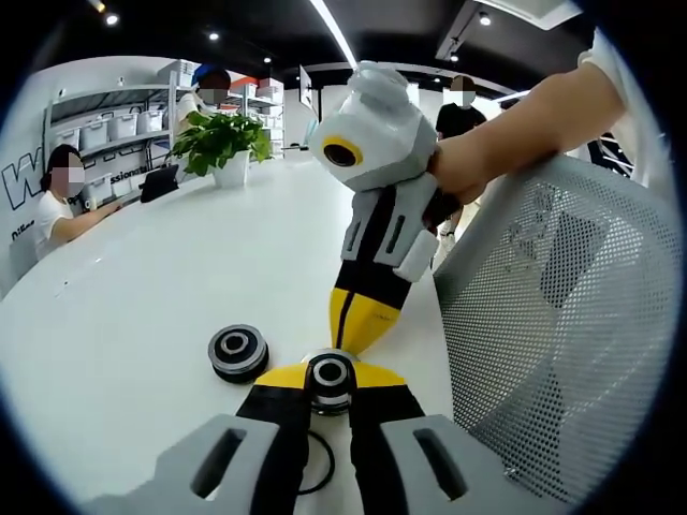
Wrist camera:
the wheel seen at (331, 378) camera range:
12.1 centimetres
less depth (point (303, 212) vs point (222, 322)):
Point (222, 322)
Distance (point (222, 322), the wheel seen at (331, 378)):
11.2 centimetres
